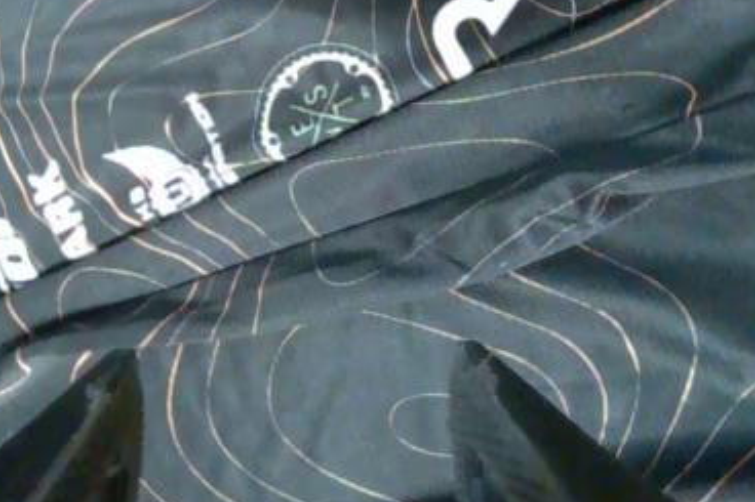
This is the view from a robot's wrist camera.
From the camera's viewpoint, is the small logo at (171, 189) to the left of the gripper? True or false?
true

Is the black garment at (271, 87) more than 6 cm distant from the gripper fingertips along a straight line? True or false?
true

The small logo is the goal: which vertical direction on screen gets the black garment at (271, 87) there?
down

